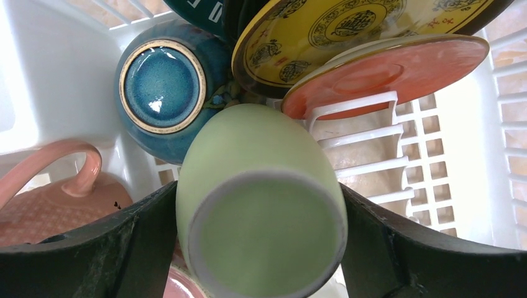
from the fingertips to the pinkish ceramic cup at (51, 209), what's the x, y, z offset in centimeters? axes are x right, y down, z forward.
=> [-13.4, 1.8, 2.4]
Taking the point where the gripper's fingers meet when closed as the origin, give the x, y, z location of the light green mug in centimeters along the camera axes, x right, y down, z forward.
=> [0.4, 0.6, -5.5]
